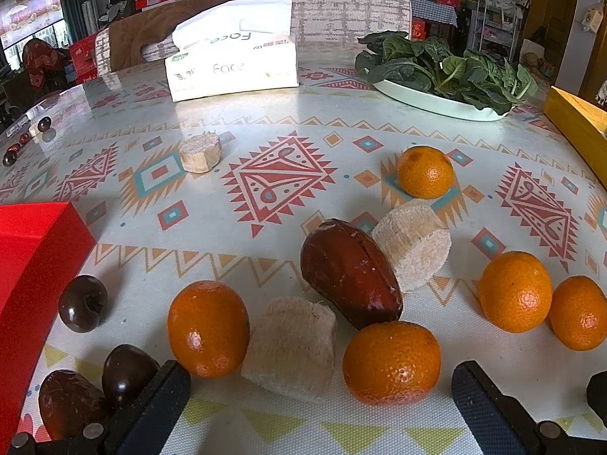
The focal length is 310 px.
Prompt: Which has the larger distance to the camera, the beige cut block located at (291, 348) or the tissue box located at (235, 63)?
Response: tissue box

Prompt: In the real world, how wide is the beige cut block located at (291, 348) (m)? Just the number.
Response: 0.027

